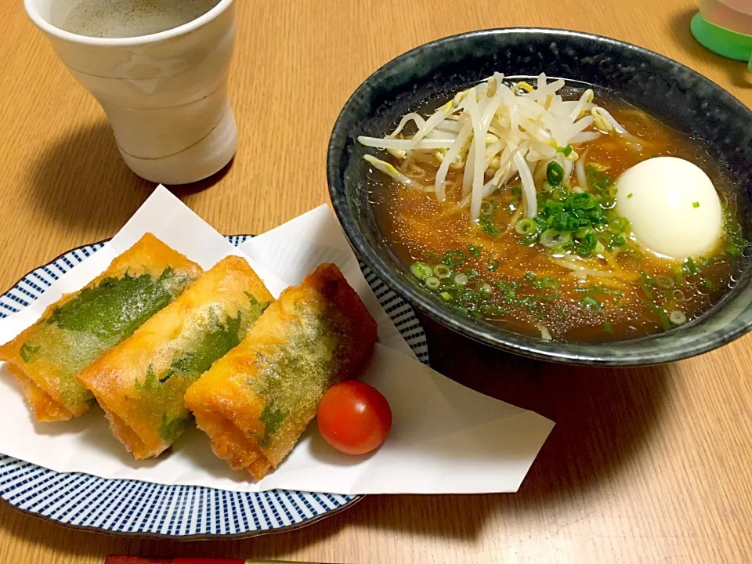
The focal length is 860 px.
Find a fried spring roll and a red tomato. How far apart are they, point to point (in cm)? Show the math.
Fried spring roll: pixel (283, 371), depth ≈ 34.0 cm
Red tomato: pixel (354, 417), depth ≈ 32.7 cm
Offset across the image ≈ 3.3 cm
Depth offset = 34.0 − 32.7 = 1.3 cm
Distance = √(offset across the image² + depth offset²) = √(3.3² + 1.3²) = 3.5 cm
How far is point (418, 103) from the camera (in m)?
0.405
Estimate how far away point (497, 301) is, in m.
0.343
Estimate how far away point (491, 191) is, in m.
0.383
